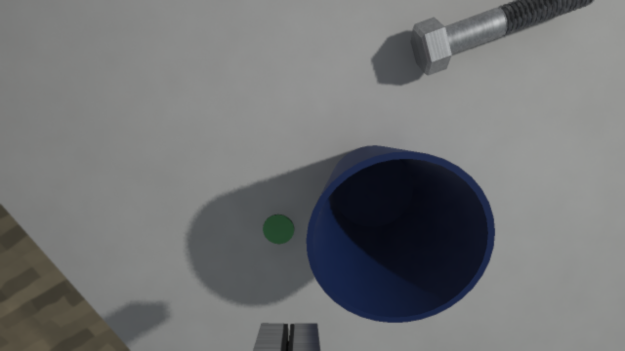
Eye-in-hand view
sideways + vertical offset from gripper axis to the bolt
Roughly is fine.
Answer: 10 centimeters right / 12 centimeters up
In gripper terms, how much left/right and up/down until the tool tip points at the cup? Roughly is fine.
Answer: 6 centimeters right / 0 centimeters up
Fingertips: closer than 20 centimeters to the coin? (yes/no)
Answer: Yes
Estimate the vertical offset, in the gripper's frame, from the end-effector axis to the spot at column 573, row 8. Roughly is fine.
Answer: 13 centimeters up
Which of the spot at column 38, row 17 and the spot at column 62, row 147 sits nearer to my fingertips?
Answer: The spot at column 62, row 147
From the jaws, how far left or right is the spot at column 573, row 8? Roughly is fine.
Answer: 15 centimeters right
